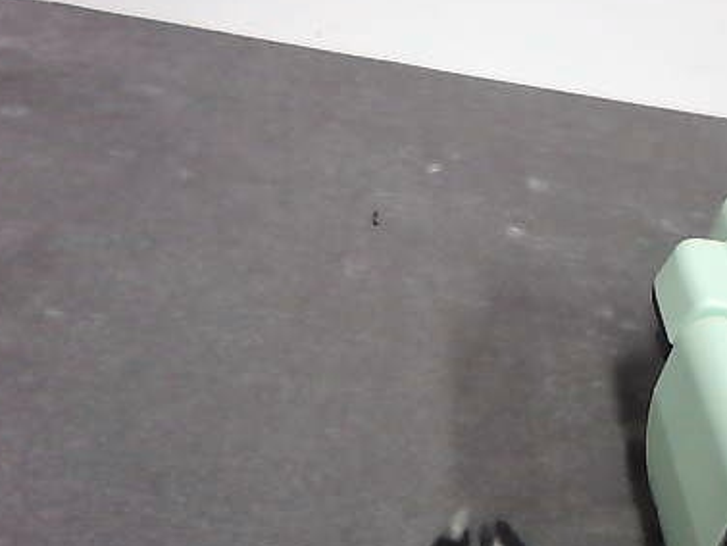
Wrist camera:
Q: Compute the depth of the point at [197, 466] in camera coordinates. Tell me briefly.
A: 29.1 cm from the camera.
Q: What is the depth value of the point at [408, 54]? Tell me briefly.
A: About 69.5 cm.
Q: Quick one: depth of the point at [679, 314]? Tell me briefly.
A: 27.6 cm or so.
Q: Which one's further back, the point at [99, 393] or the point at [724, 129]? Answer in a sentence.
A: The farther one is the point at [724, 129].
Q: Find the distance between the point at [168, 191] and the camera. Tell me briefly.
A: Roughly 45.8 cm.
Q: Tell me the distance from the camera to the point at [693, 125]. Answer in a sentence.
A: It's 66.2 cm away.
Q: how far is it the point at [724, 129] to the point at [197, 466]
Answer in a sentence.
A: It's about 52.9 cm.
